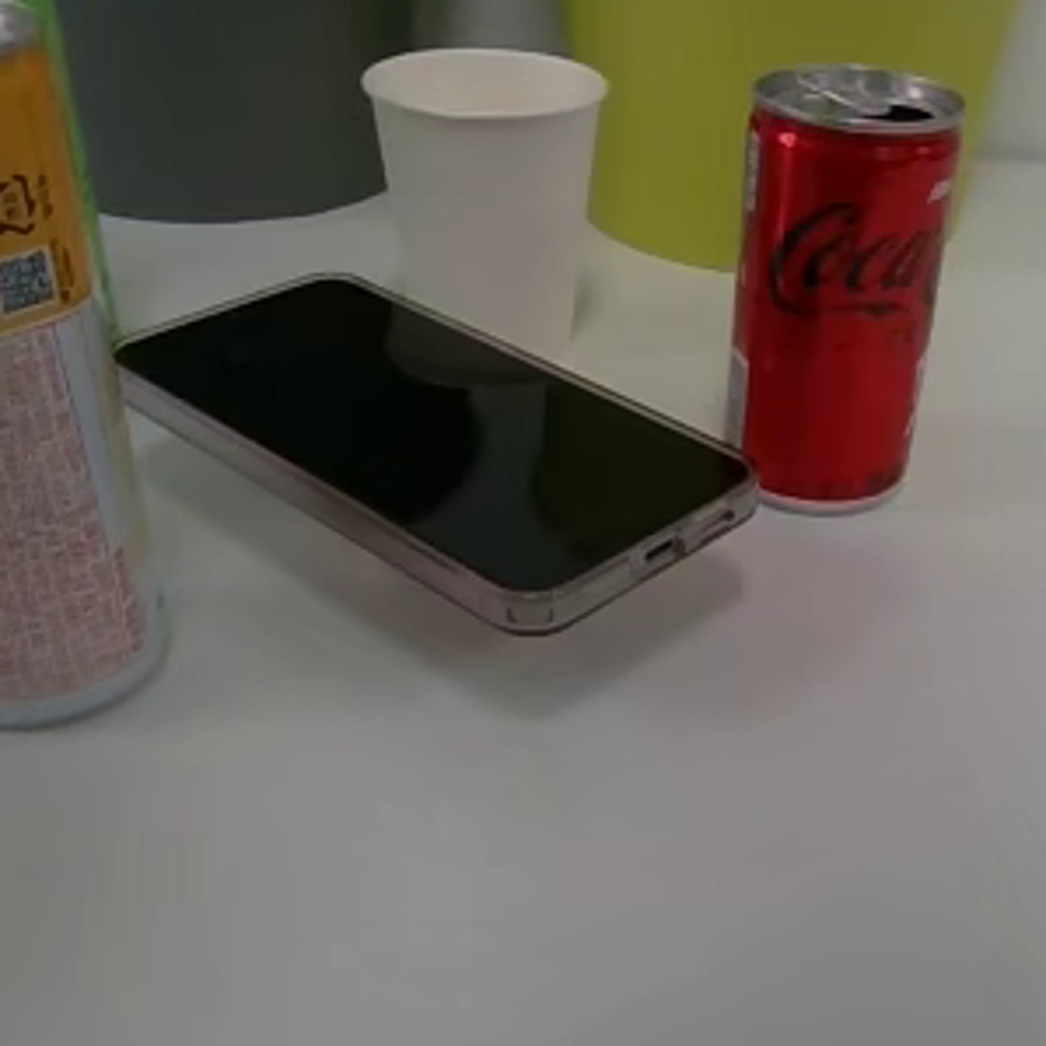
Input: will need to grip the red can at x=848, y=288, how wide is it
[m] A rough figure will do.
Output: I'd say 0.05 m.
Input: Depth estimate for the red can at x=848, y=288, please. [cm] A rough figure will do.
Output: About 33 cm from the camera.
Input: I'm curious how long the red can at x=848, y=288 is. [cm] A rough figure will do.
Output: It's 11 cm long.
